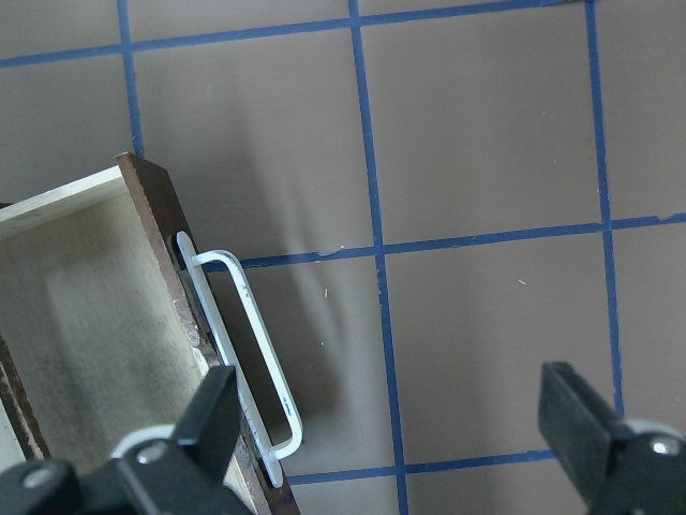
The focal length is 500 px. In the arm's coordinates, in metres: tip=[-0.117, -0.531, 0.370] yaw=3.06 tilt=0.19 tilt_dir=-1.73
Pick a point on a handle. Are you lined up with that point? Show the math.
Handle: pixel (272, 453)
Spot straight below the gripper: (366, 285)
Gap right in the image ≈ -0.075 m
Gap up in the image ≈ -0.115 m
Image right, in the arm's axes = (cos(yaw), sin(yaw)) = (cos(3.06), sin(3.06)) = (-0.997, 0.082)
Image up, in the arm's axes = (-sin(yaw), cos(yaw)) = (-0.082, -0.997)
Move = gap right × image right + gap up × image up = -0.075 × (-0.997, 0.082) + (-0.115) × (-0.082, -0.997) = (0.084, 0.109) m
New position = tip + move = (-0.117, -0.531) + (0.084, 0.109) = (-0.033, -0.422) m
Length of the move = √(0.084² + 0.109²) = 0.138 m
Lined up (within 0.02 m)? 0.138 ≥ 0.02, so no
